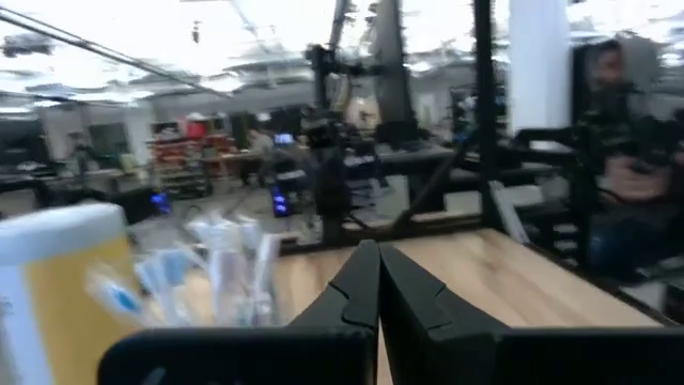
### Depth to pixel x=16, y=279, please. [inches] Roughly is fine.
12

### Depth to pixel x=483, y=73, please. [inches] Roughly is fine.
27

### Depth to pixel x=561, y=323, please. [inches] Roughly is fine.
14

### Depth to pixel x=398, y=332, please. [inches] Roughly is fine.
3

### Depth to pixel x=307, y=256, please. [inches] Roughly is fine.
25

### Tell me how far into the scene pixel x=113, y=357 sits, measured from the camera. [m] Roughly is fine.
0.04

